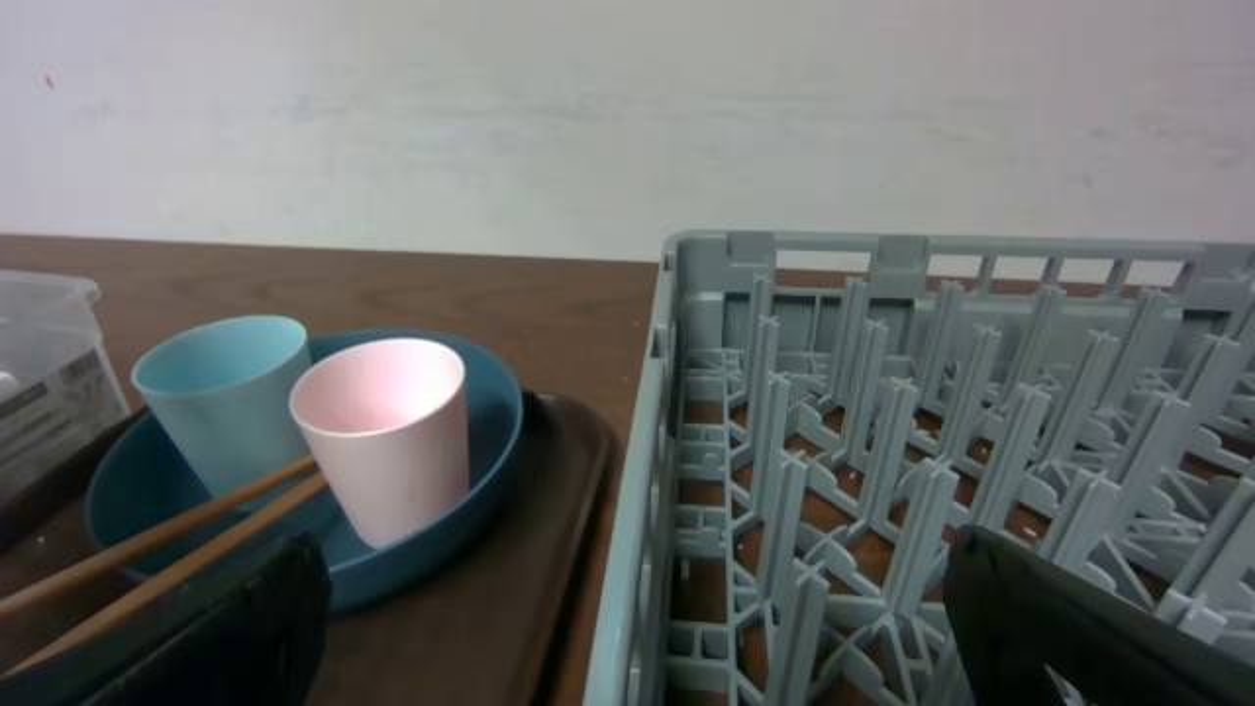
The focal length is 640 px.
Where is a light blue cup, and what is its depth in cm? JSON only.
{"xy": [232, 412], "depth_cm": 28.5}
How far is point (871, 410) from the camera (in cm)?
34.0
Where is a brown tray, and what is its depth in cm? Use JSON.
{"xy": [446, 646], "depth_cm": 26.9}
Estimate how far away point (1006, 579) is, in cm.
8.1
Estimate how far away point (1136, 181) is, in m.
0.504
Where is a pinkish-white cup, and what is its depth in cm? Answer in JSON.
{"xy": [377, 403], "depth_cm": 31.5}
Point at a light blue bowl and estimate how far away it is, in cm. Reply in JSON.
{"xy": [146, 483], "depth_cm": 31.3}
